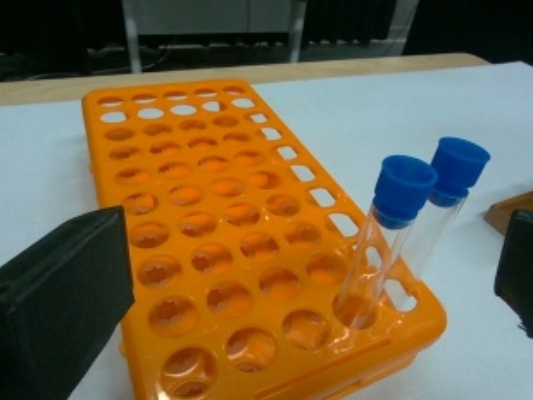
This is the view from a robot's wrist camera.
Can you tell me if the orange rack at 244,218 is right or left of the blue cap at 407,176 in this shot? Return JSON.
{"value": "left"}
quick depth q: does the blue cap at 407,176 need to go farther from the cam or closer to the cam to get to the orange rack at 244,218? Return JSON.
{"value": "farther"}
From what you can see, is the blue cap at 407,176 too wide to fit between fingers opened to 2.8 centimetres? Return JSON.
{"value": false}
